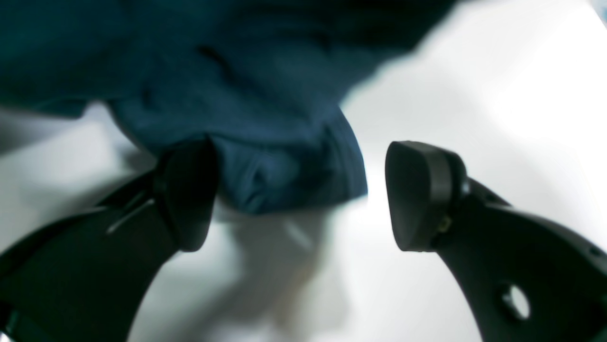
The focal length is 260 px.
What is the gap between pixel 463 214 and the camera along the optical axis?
7.2 centimetres

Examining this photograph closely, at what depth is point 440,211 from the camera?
73mm

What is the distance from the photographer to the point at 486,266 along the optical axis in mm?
65

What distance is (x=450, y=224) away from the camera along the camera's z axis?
7.6 cm

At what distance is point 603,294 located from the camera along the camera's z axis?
0.139 feet

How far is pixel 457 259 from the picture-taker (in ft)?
0.243

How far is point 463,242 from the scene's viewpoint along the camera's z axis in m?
0.072
